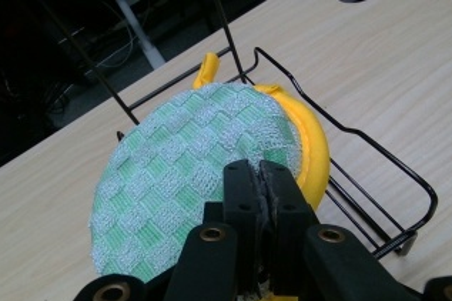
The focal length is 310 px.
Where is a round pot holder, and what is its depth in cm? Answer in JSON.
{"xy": [224, 123], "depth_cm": 13.2}
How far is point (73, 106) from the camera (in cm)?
157.8
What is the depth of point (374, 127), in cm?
25.2
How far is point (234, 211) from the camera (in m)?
0.08
